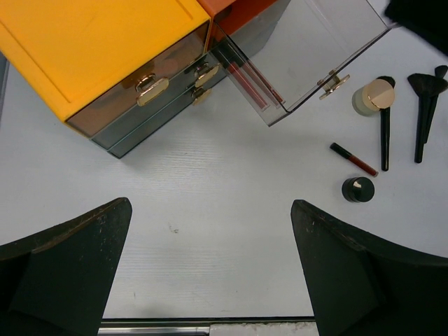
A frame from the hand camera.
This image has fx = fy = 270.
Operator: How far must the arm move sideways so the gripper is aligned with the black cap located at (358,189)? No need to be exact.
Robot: 24 centimetres right or so.
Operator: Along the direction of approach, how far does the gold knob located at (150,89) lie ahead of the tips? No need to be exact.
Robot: Approximately 14 centimetres.
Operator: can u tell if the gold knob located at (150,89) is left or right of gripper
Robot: The gold knob located at (150,89)? left.
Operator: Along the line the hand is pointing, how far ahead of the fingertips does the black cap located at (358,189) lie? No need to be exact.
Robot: About 20 centimetres, forward only.
